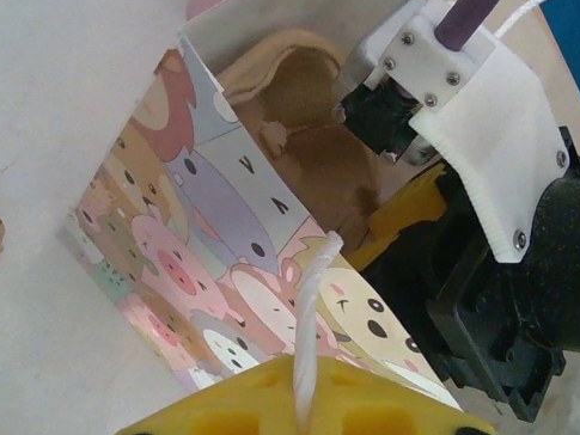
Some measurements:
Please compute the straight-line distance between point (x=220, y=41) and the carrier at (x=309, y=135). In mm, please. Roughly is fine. Best guess: 75 mm.
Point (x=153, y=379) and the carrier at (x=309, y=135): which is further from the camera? I'd go with point (x=153, y=379).
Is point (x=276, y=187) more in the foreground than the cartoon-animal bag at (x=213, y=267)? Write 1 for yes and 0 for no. 1
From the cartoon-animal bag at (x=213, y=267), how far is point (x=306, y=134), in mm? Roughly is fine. About 82 mm, straight-line.
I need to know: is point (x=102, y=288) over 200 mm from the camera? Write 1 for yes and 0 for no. 1
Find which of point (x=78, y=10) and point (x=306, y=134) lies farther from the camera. Point (x=78, y=10), I'd say.
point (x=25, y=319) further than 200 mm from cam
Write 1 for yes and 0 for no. 1
